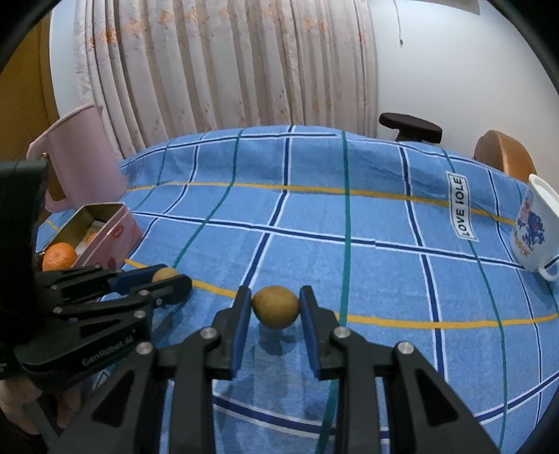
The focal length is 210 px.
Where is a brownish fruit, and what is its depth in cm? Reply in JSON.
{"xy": [274, 303], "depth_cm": 11.1}
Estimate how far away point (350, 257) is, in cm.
17.5
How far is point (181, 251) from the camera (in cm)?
20.4
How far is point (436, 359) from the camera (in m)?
0.095
